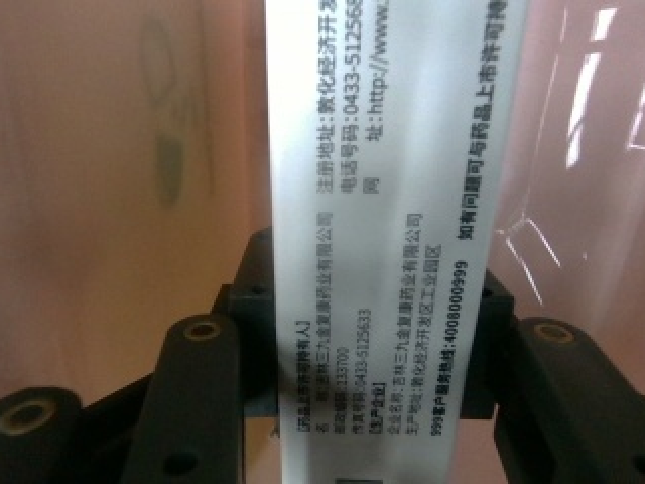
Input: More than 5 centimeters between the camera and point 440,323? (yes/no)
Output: Yes
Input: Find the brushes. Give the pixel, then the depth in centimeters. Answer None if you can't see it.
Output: None
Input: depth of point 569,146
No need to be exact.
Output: 15 centimeters
